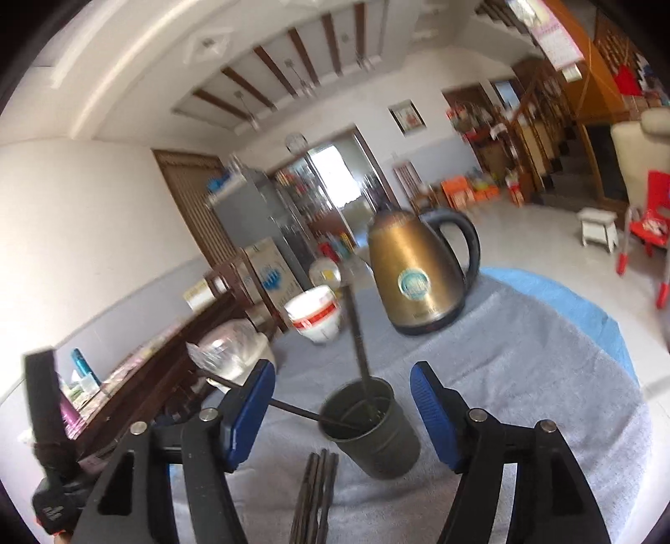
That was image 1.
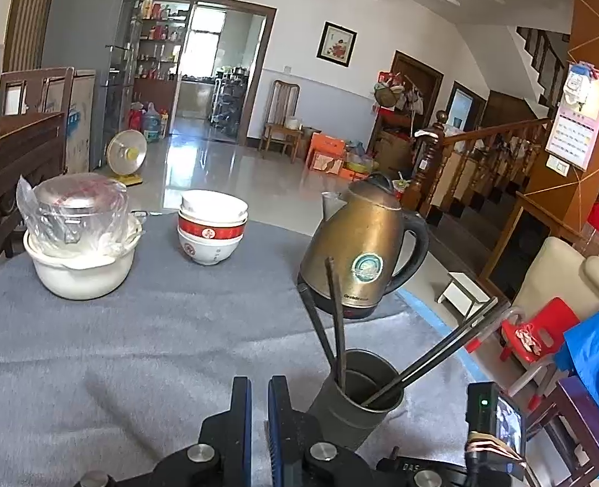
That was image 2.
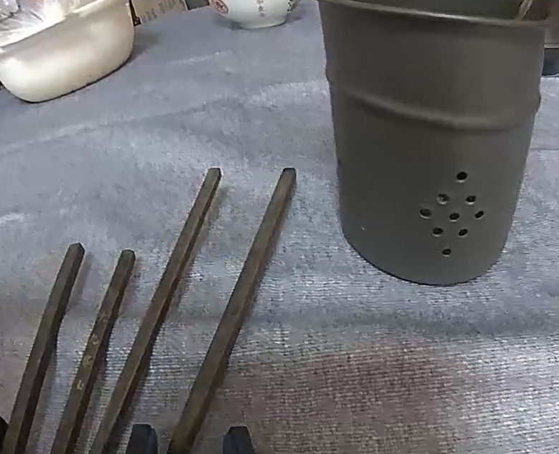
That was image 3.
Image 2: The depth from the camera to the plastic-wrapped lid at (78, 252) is 0.37 metres.
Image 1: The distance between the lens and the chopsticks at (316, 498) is 0.23 metres.
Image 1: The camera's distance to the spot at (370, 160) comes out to 4.13 metres.
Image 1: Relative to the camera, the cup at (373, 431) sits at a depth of 0.20 metres.
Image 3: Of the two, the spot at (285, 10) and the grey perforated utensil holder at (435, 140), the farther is the spot at (285, 10).
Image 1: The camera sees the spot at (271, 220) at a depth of 2.87 metres.
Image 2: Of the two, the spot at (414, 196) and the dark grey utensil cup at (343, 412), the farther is the spot at (414, 196).
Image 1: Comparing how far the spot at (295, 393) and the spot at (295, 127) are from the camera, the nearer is the spot at (295, 393).
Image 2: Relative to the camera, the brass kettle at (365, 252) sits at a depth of 0.53 metres.
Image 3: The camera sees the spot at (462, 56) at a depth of 0.10 metres.
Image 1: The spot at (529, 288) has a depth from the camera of 0.36 metres.
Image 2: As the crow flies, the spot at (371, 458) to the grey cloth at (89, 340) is 0.38 metres.
